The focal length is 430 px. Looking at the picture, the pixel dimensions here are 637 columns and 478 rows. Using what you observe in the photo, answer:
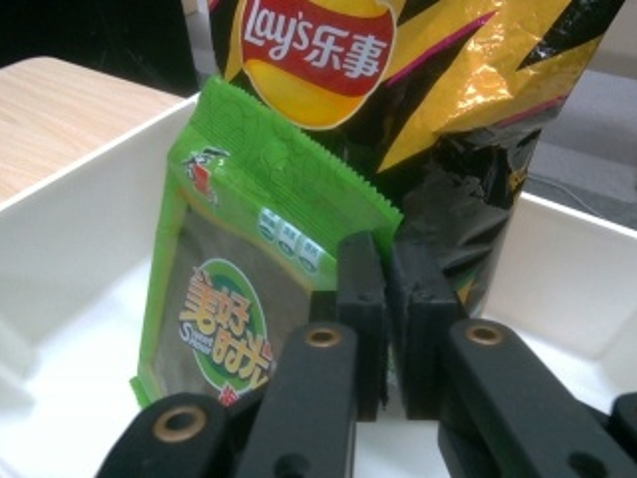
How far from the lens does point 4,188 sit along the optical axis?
1.144 feet

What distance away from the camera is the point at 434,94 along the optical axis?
10.6 cm

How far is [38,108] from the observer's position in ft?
1.44

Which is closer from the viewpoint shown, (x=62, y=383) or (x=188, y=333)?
(x=188, y=333)

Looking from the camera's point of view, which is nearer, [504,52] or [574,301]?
[504,52]

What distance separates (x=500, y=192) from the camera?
0.424 feet

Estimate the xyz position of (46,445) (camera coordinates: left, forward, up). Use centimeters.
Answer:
(12.6, 20.7, -9.6)

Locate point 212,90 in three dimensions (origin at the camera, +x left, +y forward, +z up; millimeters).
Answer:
(39, 160, 54)

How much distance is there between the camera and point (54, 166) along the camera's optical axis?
367 mm

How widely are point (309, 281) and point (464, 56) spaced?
6.8cm

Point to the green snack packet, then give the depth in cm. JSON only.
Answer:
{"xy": [227, 299], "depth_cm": 15.8}

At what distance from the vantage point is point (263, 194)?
14.1 cm

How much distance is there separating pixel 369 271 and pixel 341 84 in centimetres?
7.6

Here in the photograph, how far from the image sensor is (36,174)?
1.182ft

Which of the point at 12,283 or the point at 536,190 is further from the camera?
the point at 536,190

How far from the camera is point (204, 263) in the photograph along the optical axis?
0.544 ft

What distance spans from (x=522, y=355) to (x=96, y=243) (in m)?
0.24

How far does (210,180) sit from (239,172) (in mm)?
12
